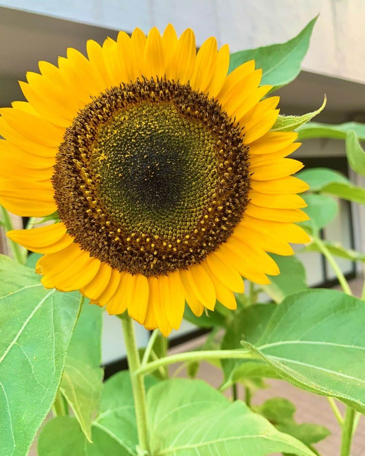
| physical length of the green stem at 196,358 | 6.9 cm |
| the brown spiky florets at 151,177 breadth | 10.3 cm |
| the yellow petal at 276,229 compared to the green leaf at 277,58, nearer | the yellow petal |
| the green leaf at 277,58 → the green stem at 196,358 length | 18.5 cm |
